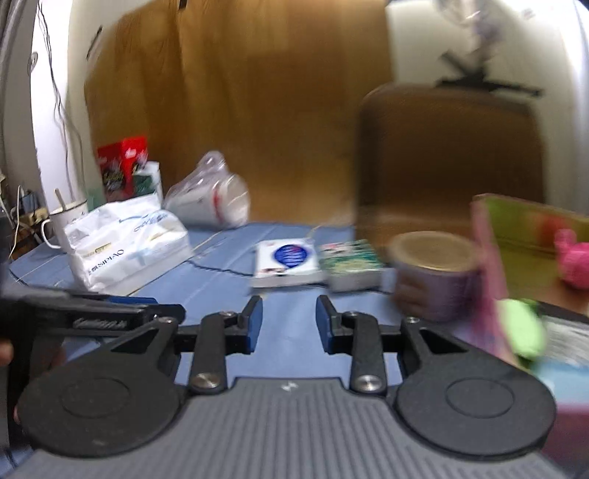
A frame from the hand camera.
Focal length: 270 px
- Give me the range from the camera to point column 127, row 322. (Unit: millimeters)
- It's 154 millimeters away.
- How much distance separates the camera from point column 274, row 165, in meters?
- Around 0.512 meters.
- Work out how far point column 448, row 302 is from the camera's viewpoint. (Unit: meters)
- About 0.197 meters from the camera.
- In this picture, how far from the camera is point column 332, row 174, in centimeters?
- About 48.4 centimeters from the camera.
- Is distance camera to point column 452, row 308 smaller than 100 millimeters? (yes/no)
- No
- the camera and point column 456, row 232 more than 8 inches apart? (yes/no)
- Yes
